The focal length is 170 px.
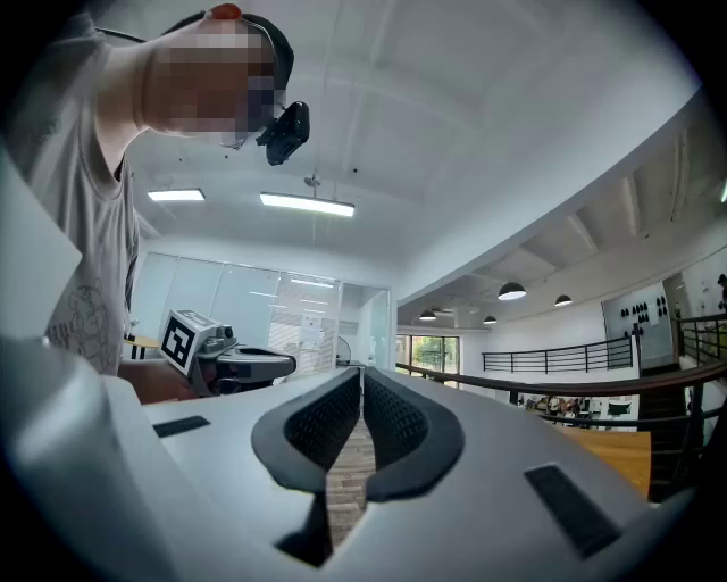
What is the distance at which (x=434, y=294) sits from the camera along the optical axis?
223.53 inches

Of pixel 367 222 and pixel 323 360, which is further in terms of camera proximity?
pixel 367 222

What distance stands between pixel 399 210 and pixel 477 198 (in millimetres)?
1633

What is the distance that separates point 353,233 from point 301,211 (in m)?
1.11

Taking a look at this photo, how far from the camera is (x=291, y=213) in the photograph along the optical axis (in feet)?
9.89

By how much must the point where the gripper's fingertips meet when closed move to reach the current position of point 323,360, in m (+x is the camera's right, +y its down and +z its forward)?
(-0.613, 1.097, 2.428)

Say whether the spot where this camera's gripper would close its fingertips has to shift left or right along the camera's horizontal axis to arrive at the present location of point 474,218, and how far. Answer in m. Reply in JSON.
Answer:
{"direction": "right", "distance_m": 1.186}

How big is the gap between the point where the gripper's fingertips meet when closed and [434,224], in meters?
2.64

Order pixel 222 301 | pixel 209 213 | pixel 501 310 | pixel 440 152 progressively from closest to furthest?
pixel 440 152 → pixel 222 301 → pixel 209 213 → pixel 501 310

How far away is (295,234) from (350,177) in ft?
4.83

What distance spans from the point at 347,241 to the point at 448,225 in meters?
1.93

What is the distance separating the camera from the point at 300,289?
2.80m

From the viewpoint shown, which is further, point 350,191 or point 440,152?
point 350,191

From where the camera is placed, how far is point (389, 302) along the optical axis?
121.53 inches

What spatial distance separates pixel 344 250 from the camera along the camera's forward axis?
325.2 centimetres

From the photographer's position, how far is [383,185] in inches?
100.59

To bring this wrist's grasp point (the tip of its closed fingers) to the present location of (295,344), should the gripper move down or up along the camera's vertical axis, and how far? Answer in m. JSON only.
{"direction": "down", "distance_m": 0.842}

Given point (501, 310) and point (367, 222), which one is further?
point (501, 310)

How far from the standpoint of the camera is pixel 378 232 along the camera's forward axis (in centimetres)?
354.3

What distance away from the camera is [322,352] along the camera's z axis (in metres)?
2.57

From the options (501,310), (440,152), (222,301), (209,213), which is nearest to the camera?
(440,152)

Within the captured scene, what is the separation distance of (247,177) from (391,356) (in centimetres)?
400.1

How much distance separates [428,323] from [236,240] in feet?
20.32

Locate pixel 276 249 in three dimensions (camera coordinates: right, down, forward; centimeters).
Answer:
(-159.1, -70.2, 294.3)

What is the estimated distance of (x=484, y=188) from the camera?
4.626ft

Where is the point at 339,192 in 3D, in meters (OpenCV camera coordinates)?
(-0.408, -1.633, 2.726)

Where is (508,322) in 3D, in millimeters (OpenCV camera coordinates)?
(5949, 1423, 5725)
